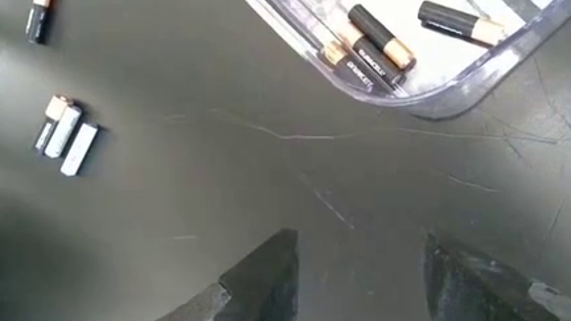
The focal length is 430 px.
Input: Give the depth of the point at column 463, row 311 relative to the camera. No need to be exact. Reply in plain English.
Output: The point at column 463, row 311 has a depth from the camera of 80 mm.
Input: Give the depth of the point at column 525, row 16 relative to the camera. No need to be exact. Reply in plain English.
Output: The range from the camera to the point at column 525, row 16 is 210 mm.
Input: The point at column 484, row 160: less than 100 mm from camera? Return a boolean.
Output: False
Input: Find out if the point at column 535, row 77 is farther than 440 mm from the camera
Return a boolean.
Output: False
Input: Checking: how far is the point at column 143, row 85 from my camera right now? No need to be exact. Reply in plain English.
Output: Along the camera's viewing axis, the point at column 143, row 85 is 316 mm out.
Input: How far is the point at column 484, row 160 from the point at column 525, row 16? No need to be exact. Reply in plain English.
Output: The Euclidean distance from the point at column 484, row 160 to the point at column 525, row 16 measures 75 mm.
